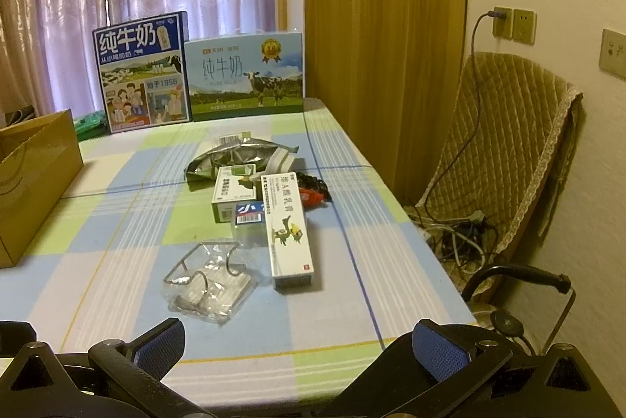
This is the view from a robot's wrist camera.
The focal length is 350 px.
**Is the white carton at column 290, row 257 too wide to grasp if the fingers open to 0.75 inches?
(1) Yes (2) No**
1

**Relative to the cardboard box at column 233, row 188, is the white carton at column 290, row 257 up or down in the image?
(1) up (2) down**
2

